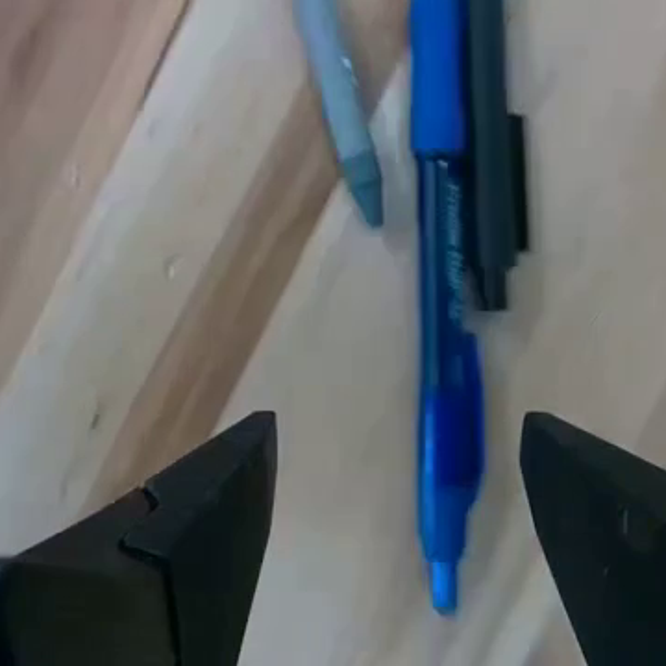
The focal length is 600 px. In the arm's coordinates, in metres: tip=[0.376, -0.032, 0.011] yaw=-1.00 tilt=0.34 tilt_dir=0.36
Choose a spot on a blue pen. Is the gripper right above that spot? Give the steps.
Blue pen: pixel (443, 315)
Going straight down, the gripper lands at: (393, 422)
Error right in the picture ≈ 0.009 m
Error up in the picture ≈ 0.024 m
Picture right, in the arm's axes = (cos(yaw), sin(yaw)) = (cos(-1.00), sin(-1.00)) = (0.540, -0.841)
Picture up, in the arm's axes = (-sin(yaw), cos(yaw)) = (0.841, 0.540)
Move = error right × picture right + error up × picture up = 0.009 × (0.540, -0.841) + 0.024 × (0.841, 0.540) = (0.025, 0.005) m
New position = tip + move = (0.376, -0.032) + (0.025, 0.005) = (0.401, -0.027) m
Distance to move = √(0.025² + 0.005²) = 0.025 m
Lined up (within 0.02 m)? 0.025 ≥ 0.02, so no
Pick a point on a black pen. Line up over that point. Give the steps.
Black pen: pixel (498, 169)
Going straight down, the gripper lands at: (393, 422)
Error right in the picture ≈ 0.021 m
Error up in the picture ≈ 0.054 m
Picture right, in the arm's axes = (cos(yaw), sin(yaw)) = (cos(-1.00), sin(-1.00)) = (0.540, -0.841)
Picture up, in the arm's axes = (-sin(yaw), cos(yaw)) = (0.841, 0.540)
Move = error right × picture right + error up × picture up = 0.021 × (0.540, -0.841) + 0.054 × (0.841, 0.540) = (0.057, 0.011) m
New position = tip + move = (0.376, -0.032) + (0.057, 0.011) = (0.433, -0.021) m
Distance to move = √(0.057² + 0.011²) = 0.058 m
Lined up already (within 0.02 m)? 0.058 ≥ 0.02, so no
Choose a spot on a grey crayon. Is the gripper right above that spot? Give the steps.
Grey crayon: pixel (337, 100)
Going straight down, the gripper lands at: (393, 422)
Error right in the picture ≈ -0.013 m
Error up in the picture ≈ 0.069 m
Picture right, in the arm's axes = (cos(yaw), sin(yaw)) = (cos(-1.00), sin(-1.00)) = (0.540, -0.841)
Picture up, in the arm's axes = (-sin(yaw), cos(yaw)) = (0.841, 0.540)
Move = error right × picture right + error up × picture up = -0.013 × (0.540, -0.841) + 0.069 × (0.841, 0.540) = (0.051, 0.048) m
New position = tip + move = (0.376, -0.032) + (0.051, 0.048) = (0.427, 0.016) m
Distance to move = √(0.051² + 0.048²) = 0.070 m
Lined up (within 0.02 m)? 0.070 ≥ 0.02, so no
